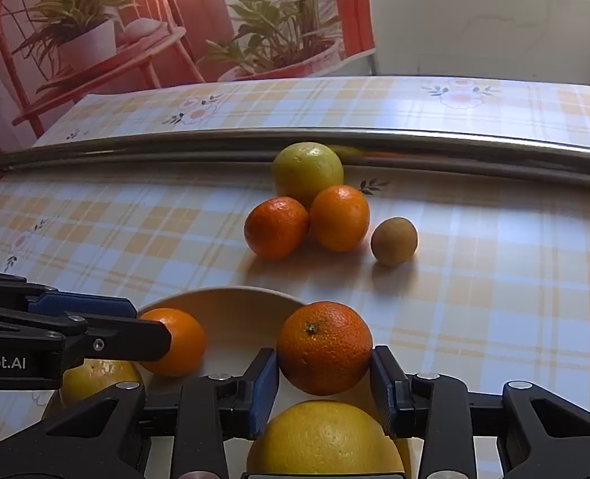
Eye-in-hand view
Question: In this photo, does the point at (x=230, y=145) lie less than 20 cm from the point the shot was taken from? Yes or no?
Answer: no

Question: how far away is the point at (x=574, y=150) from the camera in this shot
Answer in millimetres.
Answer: Close to 220 mm.

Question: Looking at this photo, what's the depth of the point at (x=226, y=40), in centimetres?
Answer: About 93.4 cm.

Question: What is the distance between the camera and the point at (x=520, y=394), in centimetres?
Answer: 7.8 cm, roughly.

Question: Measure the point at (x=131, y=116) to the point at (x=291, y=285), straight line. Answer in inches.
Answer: roughly 14.1 in

